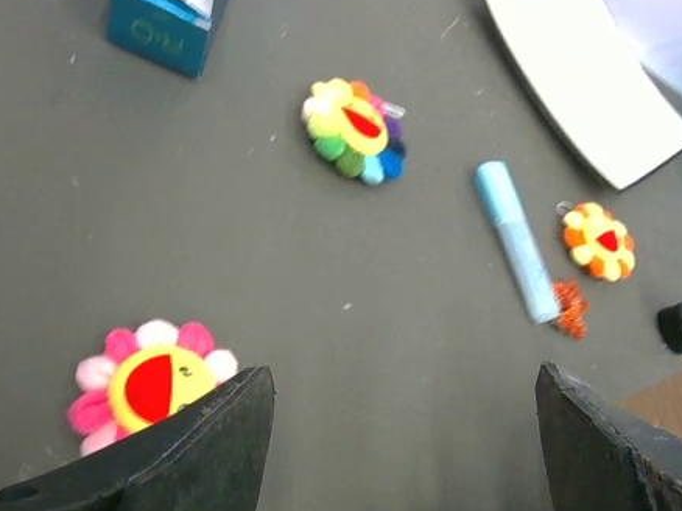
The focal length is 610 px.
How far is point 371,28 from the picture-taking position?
44.9cm

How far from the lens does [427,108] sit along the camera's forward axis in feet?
1.452

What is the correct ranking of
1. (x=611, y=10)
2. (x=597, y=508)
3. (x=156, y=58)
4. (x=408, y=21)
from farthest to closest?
(x=611, y=10), (x=408, y=21), (x=156, y=58), (x=597, y=508)

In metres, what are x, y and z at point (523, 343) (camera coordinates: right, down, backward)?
(0.121, 0.058, -0.390)

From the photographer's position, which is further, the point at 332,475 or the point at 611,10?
the point at 611,10

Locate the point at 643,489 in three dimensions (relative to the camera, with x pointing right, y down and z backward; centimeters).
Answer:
(4.1, 3.2, -7.7)

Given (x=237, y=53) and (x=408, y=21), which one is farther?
(x=408, y=21)

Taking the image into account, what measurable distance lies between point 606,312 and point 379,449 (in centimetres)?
24.1

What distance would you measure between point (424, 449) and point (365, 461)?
38mm

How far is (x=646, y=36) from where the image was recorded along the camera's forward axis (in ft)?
2.235

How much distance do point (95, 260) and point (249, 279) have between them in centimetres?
7.1

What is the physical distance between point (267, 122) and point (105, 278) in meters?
0.136

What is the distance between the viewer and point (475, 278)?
1.287 ft

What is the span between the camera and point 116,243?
0.286 m

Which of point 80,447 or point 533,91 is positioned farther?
point 533,91

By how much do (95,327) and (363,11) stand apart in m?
0.305

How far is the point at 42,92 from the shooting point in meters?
0.302

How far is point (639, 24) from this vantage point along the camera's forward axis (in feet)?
2.196

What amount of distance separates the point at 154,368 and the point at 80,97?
0.144 meters

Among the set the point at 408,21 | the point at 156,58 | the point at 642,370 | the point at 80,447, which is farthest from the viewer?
the point at 408,21

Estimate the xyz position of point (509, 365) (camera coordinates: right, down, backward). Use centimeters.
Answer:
(10.7, 7.0, -37.4)

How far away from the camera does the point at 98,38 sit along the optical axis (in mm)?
330

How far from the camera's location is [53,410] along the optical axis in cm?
24.3
